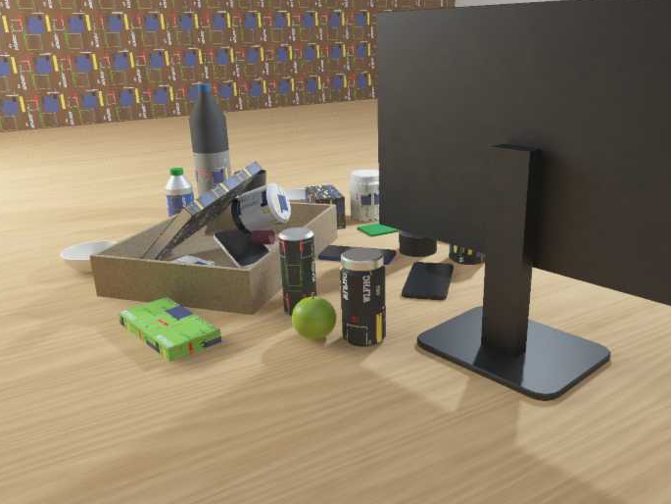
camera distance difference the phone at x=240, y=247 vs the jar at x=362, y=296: 39 cm
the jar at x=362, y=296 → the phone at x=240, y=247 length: 45 cm
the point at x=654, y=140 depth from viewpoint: 62 cm
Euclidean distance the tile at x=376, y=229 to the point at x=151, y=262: 53 cm
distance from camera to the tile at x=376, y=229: 136 cm
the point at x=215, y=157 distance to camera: 149 cm
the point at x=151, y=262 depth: 101 cm
